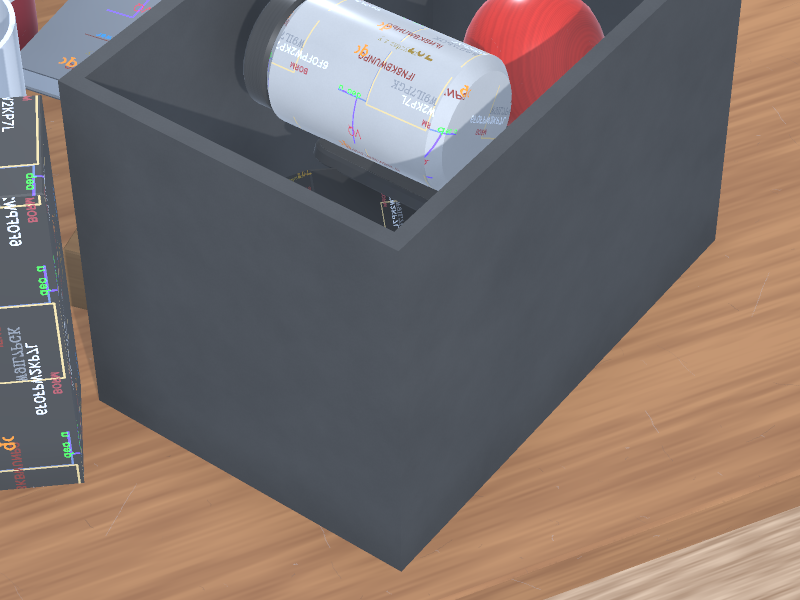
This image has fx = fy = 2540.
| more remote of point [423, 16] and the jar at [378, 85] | point [423, 16] |
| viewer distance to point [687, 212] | 4.6 ft |
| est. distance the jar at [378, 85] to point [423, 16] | 0.8 ft |
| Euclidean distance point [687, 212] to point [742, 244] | 0.2 ft |
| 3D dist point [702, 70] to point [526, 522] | 0.8 ft |
